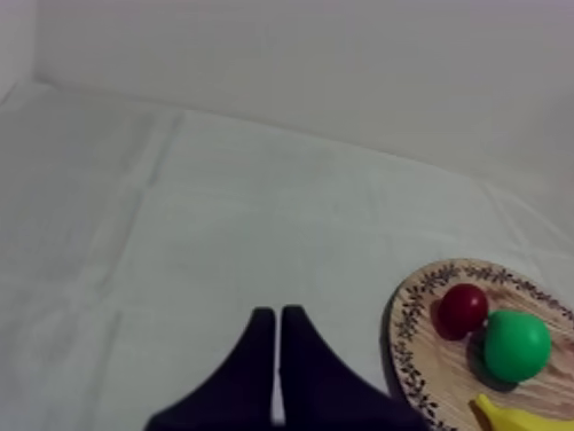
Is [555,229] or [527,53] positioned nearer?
[527,53]

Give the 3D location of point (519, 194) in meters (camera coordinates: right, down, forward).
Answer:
(0.435, -0.040, 0.746)

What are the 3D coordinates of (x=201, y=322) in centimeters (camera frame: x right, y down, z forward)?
(-6.9, 8.7, 34.9)

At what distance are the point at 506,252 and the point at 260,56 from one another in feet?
1.50

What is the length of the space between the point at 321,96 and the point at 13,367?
0.56 m

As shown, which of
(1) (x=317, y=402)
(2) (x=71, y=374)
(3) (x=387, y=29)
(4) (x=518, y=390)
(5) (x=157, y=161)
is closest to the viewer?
(1) (x=317, y=402)

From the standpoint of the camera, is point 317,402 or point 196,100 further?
point 196,100

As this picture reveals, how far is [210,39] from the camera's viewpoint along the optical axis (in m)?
0.61

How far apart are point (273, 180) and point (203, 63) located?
22.4 centimetres

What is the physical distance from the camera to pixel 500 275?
506 millimetres

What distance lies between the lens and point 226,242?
1.440ft

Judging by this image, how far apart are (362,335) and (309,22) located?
0.45 metres

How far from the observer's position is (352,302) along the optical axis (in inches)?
16.51

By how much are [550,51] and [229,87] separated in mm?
551

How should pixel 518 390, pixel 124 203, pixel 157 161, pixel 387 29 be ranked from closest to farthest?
1. pixel 518 390
2. pixel 124 203
3. pixel 157 161
4. pixel 387 29

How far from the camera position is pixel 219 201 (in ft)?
1.61

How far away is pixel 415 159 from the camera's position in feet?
2.37

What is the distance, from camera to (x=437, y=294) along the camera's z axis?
446mm

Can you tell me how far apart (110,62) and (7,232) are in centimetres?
35.8

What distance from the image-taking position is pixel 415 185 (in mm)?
652

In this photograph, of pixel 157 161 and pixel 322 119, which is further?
pixel 322 119

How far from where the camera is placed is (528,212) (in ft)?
2.29

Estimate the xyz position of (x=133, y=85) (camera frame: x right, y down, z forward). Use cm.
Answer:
(-23.6, -20.3, 63.8)
